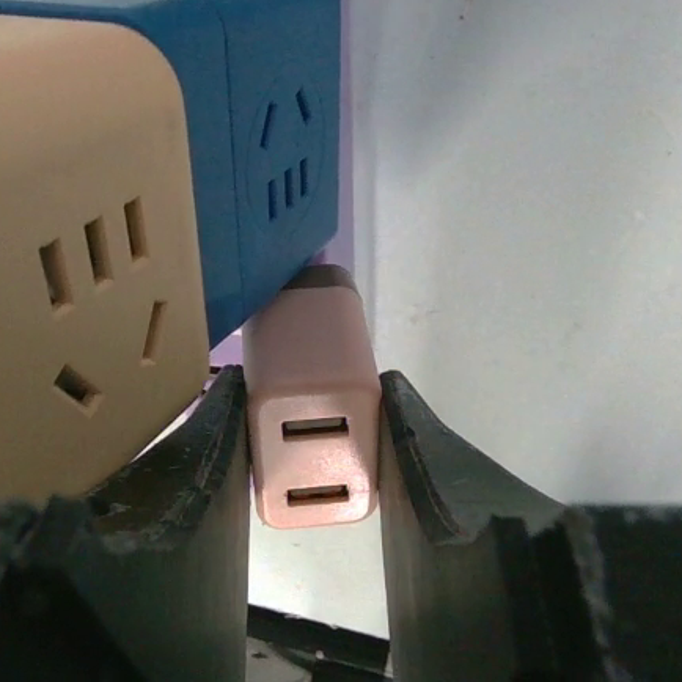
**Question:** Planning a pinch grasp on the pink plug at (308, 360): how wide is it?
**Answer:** 2.4 cm.

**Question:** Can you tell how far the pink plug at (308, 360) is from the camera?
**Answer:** 12.7 cm.

